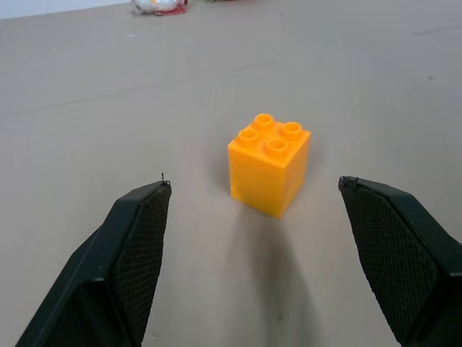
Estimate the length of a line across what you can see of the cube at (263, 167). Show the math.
Actual span ≈ 4.9 cm
Endpoints: (246, 203), (285, 123)
Span in pixels = √((285 - 246)² + (203 - 123)²) = 89 px
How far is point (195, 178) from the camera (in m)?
0.18
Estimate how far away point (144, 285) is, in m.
0.07
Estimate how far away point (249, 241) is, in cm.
14.5
